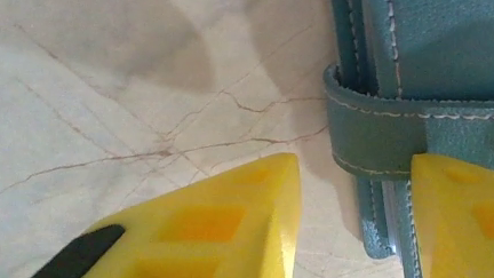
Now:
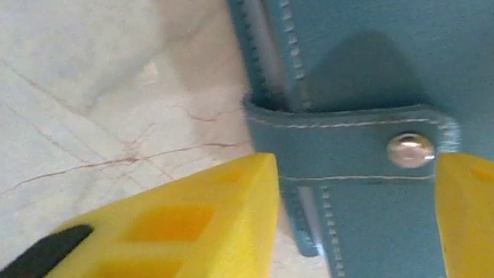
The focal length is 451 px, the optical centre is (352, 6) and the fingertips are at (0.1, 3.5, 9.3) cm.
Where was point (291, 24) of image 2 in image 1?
out of view
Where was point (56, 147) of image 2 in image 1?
[77, 134]
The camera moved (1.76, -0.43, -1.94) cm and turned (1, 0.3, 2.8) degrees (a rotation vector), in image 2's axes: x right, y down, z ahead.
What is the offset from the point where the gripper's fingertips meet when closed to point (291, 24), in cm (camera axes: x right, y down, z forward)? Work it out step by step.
In image 1: out of view, so can't triangulate
Depth ≈ 9.3 cm
Right of the camera = (x − centre x) × depth ÷ focal length = (291 − 352) × 9.3 ÷ 451 = -1.3 cm
Down from the camera = (y − centre y) × depth ÷ focal length = (24 − 6) × 9.3 ÷ 451 = 0.4 cm
From the fingertips = (right, down, depth) − fingertips = (-1.3, 0.4, 9.3) − (0.1, 3.5, 9.3) = (-1.4, -3.1, 0.0) cm
Would the fingertips close on that exact spot? no
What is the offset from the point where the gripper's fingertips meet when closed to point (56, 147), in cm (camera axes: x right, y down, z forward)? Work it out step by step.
In image 1: (77, 134)
Lens distortion: small
With the camera's turn undone = (77, 134) rotated by (-1, -0.3, -2.8) degrees = (79, 156)
Shift in x = 79 − 56 = 23 px
Pixels from centre = 79 − 352 = -273 px
Depth = (focal length × move right − pixels from centre × move ahead) ÷ shift = (451 × 1.76 − (-273) × (-1.94)) ÷ 23 = (793.76 − 529.62) ÷ 23 = 264.14 ÷ 23 = 11.5 cm
Right of the camera ≈ -7.7 cm
Down from the camera ≈ 3.6 cm
From the fingertips = (right, down, depth) − fingertips = (-7.7, 3.6, 11.5) − (0.1, 3.5, 9.3) = (-7.8, 0.1, 2.2) cm
Would the fingertips close on that exact spot? no
